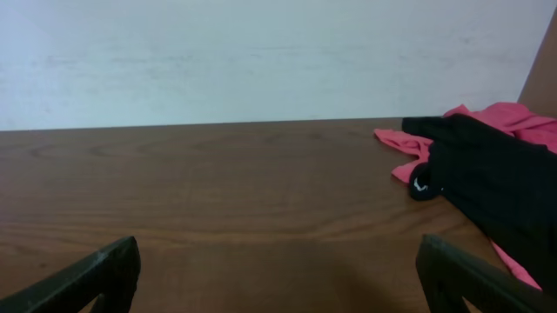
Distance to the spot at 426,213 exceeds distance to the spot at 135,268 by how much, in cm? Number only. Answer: 26.5
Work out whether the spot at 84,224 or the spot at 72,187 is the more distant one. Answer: spot at 72,187
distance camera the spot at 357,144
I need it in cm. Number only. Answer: 51.6
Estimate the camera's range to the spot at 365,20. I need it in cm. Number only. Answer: 52.2
